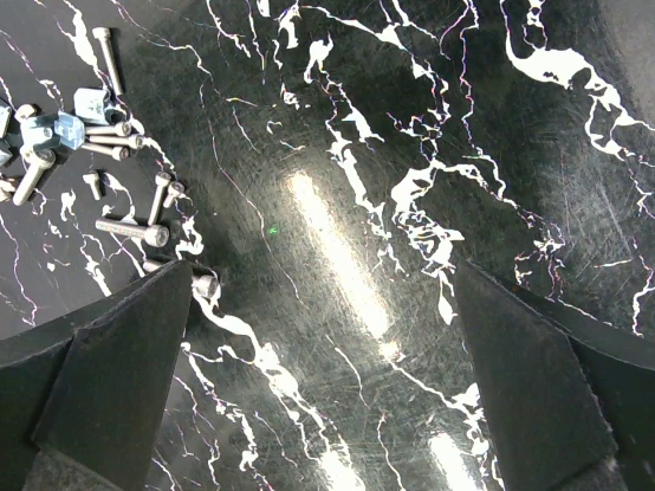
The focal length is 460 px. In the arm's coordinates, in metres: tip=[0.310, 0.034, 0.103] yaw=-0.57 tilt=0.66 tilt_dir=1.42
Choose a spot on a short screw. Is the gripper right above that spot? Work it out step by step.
Short screw: at (41, 159)
Spot straight below the gripper: (378, 201)
Offset right in the picture ≈ -0.201 m
Offset up in the picture ≈ 0.016 m
Picture right, in the arm's axes = (cos(yaw), sin(yaw)) = (cos(-0.57), sin(-0.57)) = (0.842, -0.540)
Picture up, in the arm's axes = (-sin(yaw), cos(yaw)) = (0.540, 0.842)
Move = offset right × picture right + offset up × picture up = -0.201 × (0.842, -0.540) + 0.016 × (0.540, 0.842) = (-0.161, 0.122) m
New position = tip + move = (0.310, 0.034) + (-0.161, 0.122) = (0.149, 0.156) m
Length of the move = √((-0.161)² + 0.122²) = 0.202 m
Lined up (within 0.02 m)? 0.202 ≥ 0.02, so no
